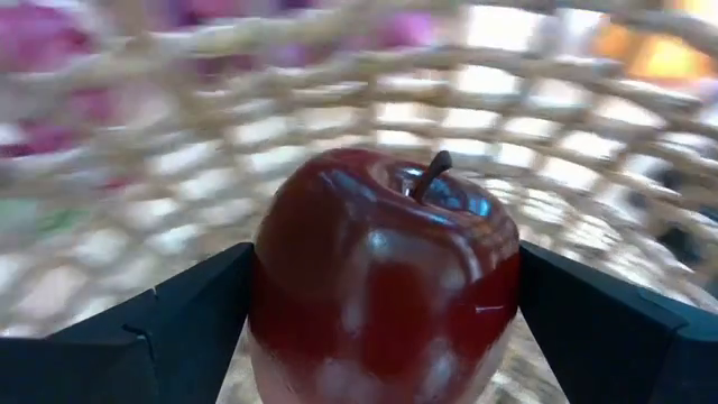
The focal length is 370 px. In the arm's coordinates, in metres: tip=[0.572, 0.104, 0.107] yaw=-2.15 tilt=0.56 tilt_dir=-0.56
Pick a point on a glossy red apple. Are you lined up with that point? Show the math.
Glossy red apple: pixel (386, 275)
Where the gripper would land: (392, 264)
Gap right in the picture ≈ -0.004 m
Gap up in the picture ≈ -0.003 m
Picture right, in the arm's axes = (cos(yaw), sin(yaw)) = (cos(-2.15), sin(-2.15)) = (-0.547, -0.837)
Picture up, in the arm's axes = (-sin(yaw), cos(yaw)) = (0.837, -0.547)
Move = gap right · picture right + gap up · picture up = -0.004 · (-0.547, -0.837) + (-0.003) · (0.837, -0.547) = (0.000, 0.005) m
Target = tip + move = (0.572, 0.104) + (0.000, 0.005) = (0.572, 0.109) m
Length of the move = √(0.000² + 0.005²) = 0.005 m
Lined up (within 0.02 m)? 0.005 < 0.02, so yes
